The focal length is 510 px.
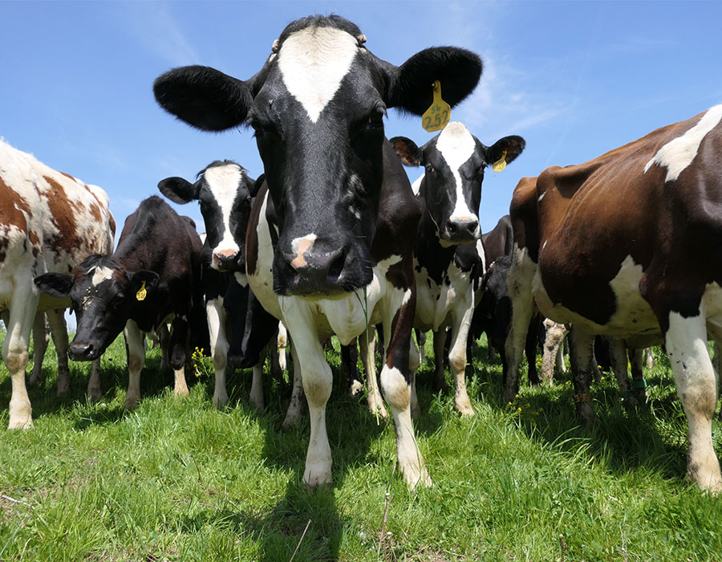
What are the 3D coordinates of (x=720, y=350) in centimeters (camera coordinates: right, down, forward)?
(269, 52, 385)

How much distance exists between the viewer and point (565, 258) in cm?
435

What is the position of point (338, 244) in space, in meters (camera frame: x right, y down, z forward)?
(-0.09, -0.14, 2.03)

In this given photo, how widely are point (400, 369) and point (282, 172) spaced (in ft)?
5.29

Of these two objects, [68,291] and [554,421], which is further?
[68,291]

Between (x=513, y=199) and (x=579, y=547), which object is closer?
(x=579, y=547)

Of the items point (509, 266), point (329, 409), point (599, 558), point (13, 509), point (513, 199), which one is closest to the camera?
point (599, 558)

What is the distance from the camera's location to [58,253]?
6.35 metres

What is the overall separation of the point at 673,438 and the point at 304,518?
2.78m

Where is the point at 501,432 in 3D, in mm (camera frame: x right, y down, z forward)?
(1089, 1169, 3979)

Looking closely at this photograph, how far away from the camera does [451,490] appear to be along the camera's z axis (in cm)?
307

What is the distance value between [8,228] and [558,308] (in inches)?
216

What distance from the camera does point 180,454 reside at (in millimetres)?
3803

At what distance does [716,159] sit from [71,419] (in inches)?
231

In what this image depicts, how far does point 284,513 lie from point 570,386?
4040 millimetres

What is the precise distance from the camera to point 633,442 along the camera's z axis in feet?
12.2

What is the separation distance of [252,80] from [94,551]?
2680 millimetres

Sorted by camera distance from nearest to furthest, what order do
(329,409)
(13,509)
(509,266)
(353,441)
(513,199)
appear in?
1. (13,509)
2. (353,441)
3. (329,409)
4. (513,199)
5. (509,266)

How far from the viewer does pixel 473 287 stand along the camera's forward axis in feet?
20.0

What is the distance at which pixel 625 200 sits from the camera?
11.9ft

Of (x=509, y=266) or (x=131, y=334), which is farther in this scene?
(x=509, y=266)

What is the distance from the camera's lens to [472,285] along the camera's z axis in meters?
5.79

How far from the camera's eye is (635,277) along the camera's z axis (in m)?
3.52
